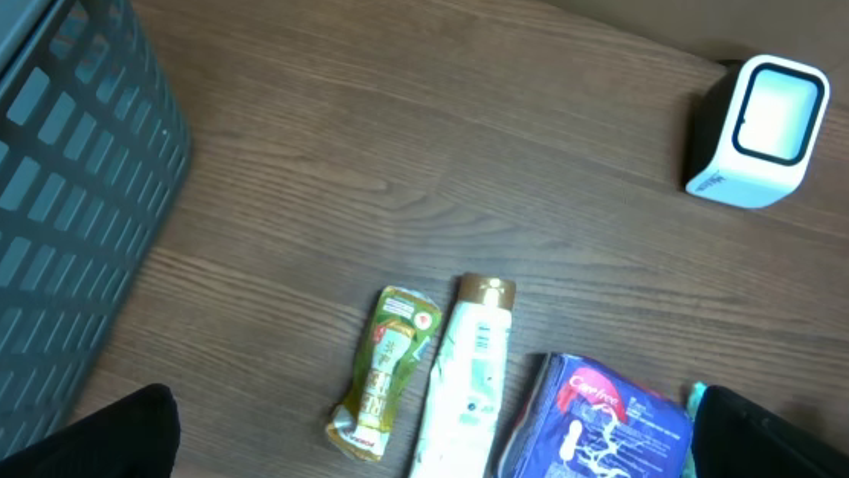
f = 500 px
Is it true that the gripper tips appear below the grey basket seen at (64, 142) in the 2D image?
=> Yes.
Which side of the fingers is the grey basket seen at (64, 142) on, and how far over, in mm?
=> 189 millimetres left.
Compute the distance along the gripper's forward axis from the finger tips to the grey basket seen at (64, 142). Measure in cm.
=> 18.0 centimetres.
